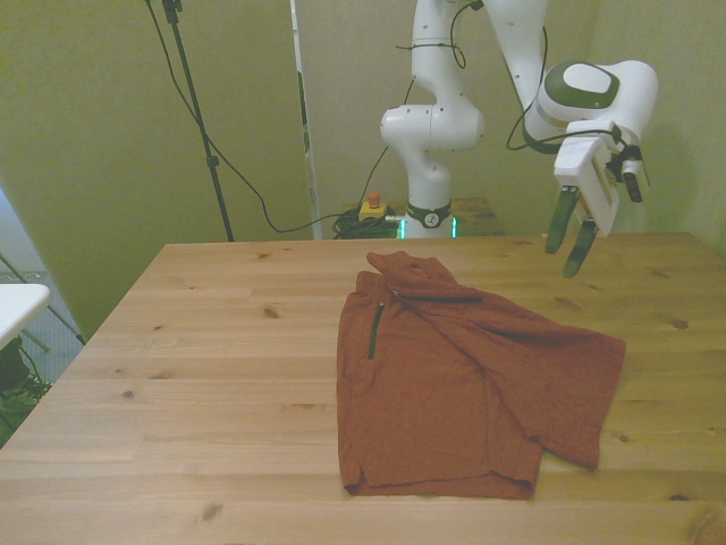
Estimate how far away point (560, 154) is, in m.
0.630
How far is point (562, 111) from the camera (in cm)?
69.2
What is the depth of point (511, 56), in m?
0.811
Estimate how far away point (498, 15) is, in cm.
76.2
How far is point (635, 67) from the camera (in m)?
0.680
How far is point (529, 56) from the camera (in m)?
0.812
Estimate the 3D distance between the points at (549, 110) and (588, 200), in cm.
16.7
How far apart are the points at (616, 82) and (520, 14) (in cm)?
21.4
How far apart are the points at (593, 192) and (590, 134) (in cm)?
8.4
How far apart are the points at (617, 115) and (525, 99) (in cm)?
19.0
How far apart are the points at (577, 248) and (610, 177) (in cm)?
11.7
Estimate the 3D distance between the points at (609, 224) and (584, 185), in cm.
13.5
